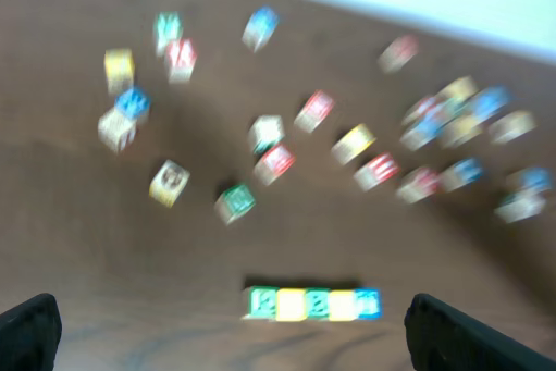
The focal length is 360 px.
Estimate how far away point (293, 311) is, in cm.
36.7
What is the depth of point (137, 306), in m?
0.360
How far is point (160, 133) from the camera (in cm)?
43.1
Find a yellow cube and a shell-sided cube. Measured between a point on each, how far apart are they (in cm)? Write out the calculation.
Yellow cube: pixel (291, 312), depth: about 36.6 cm
Shell-sided cube: pixel (114, 127), depth: about 38.8 cm
Gap in the image plane: about 27.2 cm
Depth gap = 38.8 - 36.6 = 2.2 cm
Distance = sqrt(gap in the image plane^2 + depth gap^2) = sqrt(27.2^2 + 2.2^2) = 27.3 cm
